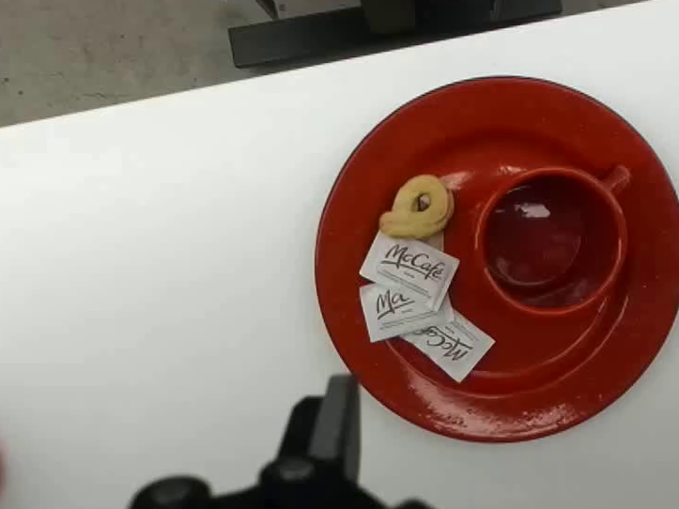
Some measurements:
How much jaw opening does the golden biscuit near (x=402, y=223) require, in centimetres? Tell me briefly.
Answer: The golden biscuit near (x=402, y=223) is roughly 4.2 cm across.
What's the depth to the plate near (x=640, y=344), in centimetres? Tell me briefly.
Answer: The distance from the camera to the plate near (x=640, y=344) is 50.2 cm.
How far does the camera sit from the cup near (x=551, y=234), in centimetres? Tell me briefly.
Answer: Along the camera's viewing axis, the cup near (x=551, y=234) is 49.6 cm out.
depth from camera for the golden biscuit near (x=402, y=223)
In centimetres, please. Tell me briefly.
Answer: From the lens, the golden biscuit near (x=402, y=223) is about 48.7 cm away.
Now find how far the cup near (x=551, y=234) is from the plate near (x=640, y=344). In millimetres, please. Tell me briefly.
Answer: A string stretched from the plate near (x=640, y=344) to the cup near (x=551, y=234) would measure 103 mm.
